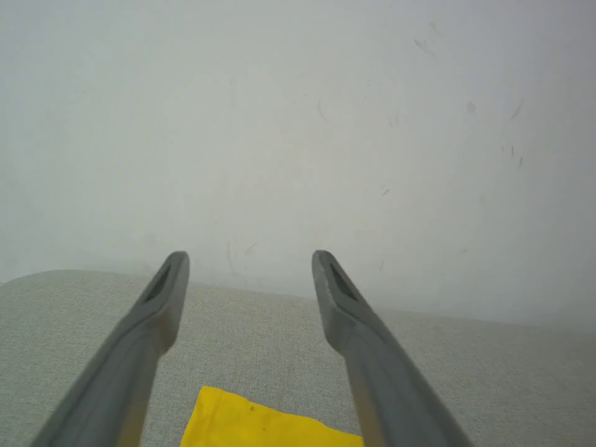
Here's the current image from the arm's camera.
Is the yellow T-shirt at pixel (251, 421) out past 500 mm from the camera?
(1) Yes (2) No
2
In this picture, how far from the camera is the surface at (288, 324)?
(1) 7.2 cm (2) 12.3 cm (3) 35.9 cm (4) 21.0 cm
3
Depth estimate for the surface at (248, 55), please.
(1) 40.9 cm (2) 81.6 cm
1
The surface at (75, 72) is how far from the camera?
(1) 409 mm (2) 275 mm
1
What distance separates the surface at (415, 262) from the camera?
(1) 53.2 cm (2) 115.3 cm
1
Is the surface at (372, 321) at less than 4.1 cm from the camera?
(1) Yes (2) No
2
